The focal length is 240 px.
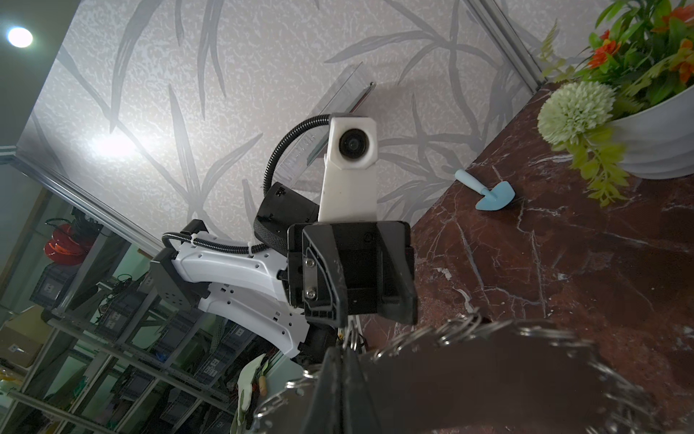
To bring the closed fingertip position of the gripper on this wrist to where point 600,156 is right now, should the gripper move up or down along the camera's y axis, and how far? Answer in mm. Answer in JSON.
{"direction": "up", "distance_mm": 112}

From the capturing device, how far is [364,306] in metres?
0.188

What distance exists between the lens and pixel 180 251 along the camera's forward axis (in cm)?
35.6

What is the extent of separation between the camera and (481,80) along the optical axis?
660mm

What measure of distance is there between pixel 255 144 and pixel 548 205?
2.174 ft

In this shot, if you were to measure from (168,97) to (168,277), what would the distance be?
0.509m

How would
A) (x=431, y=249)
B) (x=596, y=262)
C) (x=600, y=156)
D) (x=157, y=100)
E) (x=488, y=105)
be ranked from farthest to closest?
(x=488, y=105) > (x=157, y=100) > (x=431, y=249) > (x=596, y=262) > (x=600, y=156)

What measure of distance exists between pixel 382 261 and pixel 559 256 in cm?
32.5

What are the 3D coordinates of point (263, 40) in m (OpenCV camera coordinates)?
(-0.185, -0.413, 0.604)

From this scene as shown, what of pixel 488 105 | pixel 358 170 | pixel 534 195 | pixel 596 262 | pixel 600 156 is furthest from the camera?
pixel 488 105

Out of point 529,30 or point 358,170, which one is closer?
point 358,170

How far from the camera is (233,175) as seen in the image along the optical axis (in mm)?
700

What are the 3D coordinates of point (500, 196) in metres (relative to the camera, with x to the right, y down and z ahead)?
(0.322, -0.042, 0.484)

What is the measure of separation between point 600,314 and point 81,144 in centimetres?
108.3

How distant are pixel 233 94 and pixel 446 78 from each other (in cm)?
56.7

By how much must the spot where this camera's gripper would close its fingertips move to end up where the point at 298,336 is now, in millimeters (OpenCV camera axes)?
(-70, 147, 343)

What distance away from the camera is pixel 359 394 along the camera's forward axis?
0.224ft

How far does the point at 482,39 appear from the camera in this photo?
2.067ft

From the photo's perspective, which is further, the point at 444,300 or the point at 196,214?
the point at 196,214

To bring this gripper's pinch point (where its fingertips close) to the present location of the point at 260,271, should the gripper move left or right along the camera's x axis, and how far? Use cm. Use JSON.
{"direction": "left", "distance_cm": 10.0}

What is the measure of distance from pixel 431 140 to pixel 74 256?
8.829 ft

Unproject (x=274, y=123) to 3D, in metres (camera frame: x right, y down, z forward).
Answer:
(-0.172, -0.243, 0.663)

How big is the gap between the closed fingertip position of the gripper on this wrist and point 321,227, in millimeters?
94

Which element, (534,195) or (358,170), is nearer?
(358,170)

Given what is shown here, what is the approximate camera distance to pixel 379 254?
18.1cm

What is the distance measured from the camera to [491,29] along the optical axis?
60.9 cm

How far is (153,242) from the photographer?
2.393 feet
